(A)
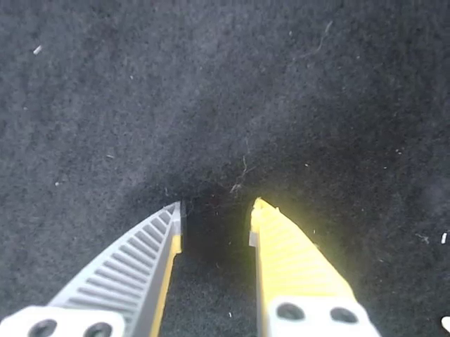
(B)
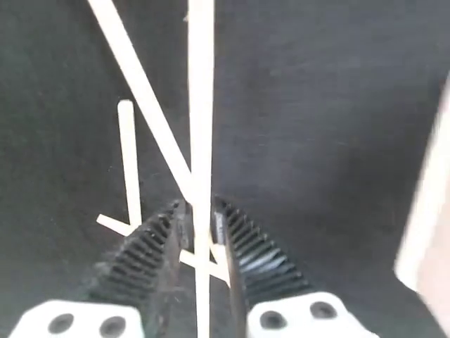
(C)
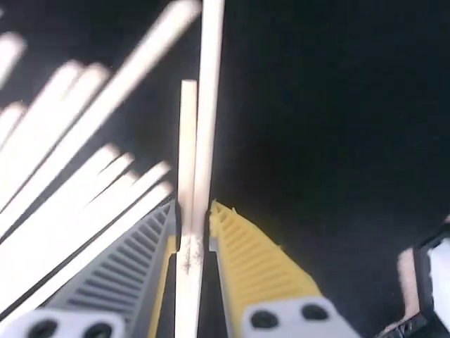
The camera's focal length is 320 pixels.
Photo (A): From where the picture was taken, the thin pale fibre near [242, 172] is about 9.7 centimeters away.
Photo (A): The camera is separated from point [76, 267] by 10.4 centimeters.
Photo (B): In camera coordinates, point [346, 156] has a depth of 14.3 centimeters.
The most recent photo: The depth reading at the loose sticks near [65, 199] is 13.7 centimeters.
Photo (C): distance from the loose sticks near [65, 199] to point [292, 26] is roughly 11.4 centimeters
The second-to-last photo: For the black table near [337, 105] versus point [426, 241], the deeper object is point [426, 241].
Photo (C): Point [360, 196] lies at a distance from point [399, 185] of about 1.6 centimeters.
